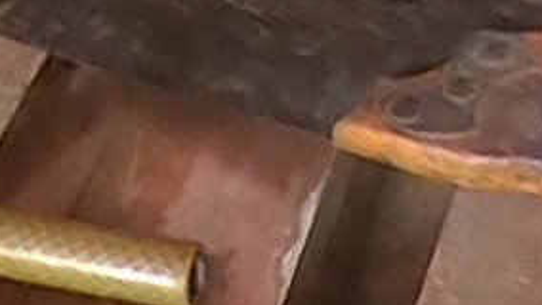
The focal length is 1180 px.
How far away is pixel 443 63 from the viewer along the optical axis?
1.591 feet

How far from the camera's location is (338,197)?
542mm

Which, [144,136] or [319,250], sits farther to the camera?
[144,136]

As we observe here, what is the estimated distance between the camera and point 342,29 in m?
0.524

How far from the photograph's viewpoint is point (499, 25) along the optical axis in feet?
1.662

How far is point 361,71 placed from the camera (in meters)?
0.511

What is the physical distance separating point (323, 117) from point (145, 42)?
10.0cm

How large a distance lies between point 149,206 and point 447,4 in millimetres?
175

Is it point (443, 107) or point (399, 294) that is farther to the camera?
point (399, 294)

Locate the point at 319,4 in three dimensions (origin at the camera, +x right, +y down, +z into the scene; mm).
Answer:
(22, -66, 536)

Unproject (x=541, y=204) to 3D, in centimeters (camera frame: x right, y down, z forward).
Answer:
(10.6, 2.0, 45.8)

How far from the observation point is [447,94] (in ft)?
1.560

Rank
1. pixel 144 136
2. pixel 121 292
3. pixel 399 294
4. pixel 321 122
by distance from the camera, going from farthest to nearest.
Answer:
pixel 144 136, pixel 399 294, pixel 321 122, pixel 121 292

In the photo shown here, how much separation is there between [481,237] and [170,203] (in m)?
0.177

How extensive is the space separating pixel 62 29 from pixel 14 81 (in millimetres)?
35

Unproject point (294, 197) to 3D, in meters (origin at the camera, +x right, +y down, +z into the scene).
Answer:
(0.011, 0.021, 0.548)

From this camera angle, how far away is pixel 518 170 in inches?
17.86

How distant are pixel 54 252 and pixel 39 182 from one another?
0.411 ft

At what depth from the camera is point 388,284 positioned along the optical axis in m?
0.547

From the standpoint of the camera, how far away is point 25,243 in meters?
0.456

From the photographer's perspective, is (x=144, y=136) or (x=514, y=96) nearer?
(x=514, y=96)

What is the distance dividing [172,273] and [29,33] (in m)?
0.176

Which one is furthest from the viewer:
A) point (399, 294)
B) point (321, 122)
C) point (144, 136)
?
point (144, 136)
